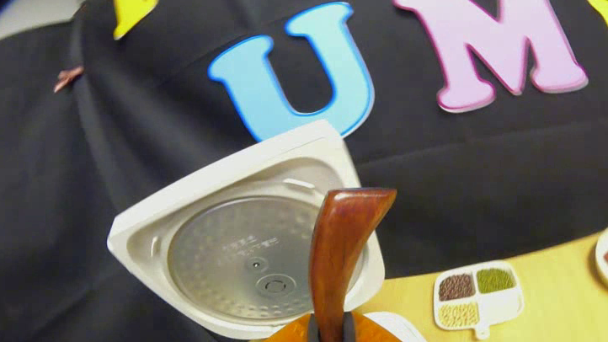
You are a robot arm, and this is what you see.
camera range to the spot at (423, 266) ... 55.9cm.
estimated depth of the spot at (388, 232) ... 55.9cm.
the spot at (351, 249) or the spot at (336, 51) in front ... The spot at (351, 249).
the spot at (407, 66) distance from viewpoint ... 42.9cm.
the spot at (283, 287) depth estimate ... 25.7cm.
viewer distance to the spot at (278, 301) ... 26.7cm.
